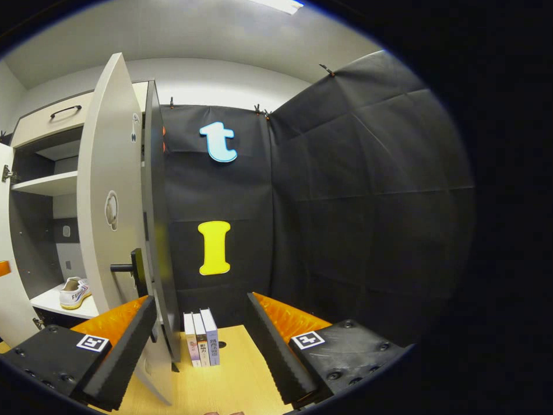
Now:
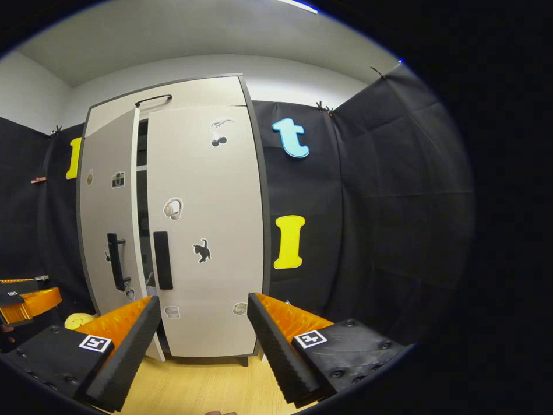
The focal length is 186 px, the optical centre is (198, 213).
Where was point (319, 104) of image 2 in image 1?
[256, 106]
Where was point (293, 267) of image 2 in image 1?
[220, 273]
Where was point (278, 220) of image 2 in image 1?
[200, 226]
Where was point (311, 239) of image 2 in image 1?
[238, 244]
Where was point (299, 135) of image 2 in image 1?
[227, 139]
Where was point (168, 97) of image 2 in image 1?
[78, 107]
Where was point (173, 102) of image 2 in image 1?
[81, 113]
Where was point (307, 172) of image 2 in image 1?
[235, 176]
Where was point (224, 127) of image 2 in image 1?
hidden
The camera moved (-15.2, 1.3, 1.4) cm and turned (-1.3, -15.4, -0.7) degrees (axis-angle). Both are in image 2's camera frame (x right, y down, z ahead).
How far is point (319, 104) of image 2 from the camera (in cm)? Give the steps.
In image 1: (256, 106)
Lens distortion: too large to triangulate
Depth ≈ 87.5 cm
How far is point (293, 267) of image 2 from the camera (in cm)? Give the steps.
In image 1: (220, 273)
Lens distortion: too large to triangulate
Depth ≈ 91.4 cm
